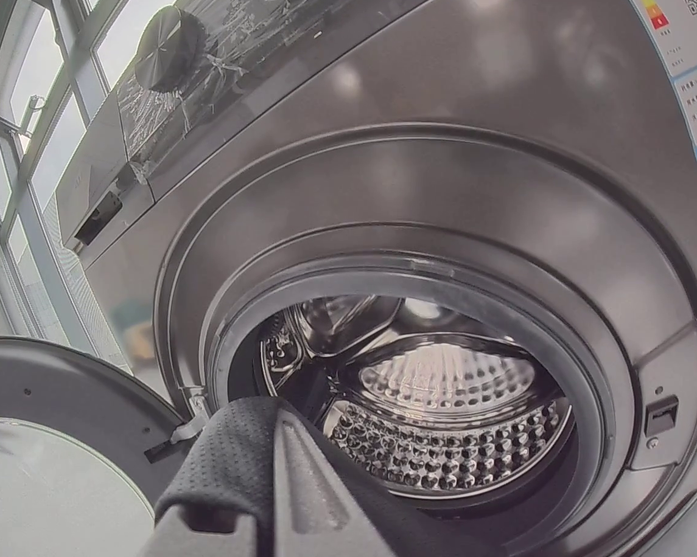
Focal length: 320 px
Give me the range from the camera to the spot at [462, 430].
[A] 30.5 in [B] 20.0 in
B

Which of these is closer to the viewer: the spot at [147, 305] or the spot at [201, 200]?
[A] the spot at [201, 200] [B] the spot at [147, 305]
A

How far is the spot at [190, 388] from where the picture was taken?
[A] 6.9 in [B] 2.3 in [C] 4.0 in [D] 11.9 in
D

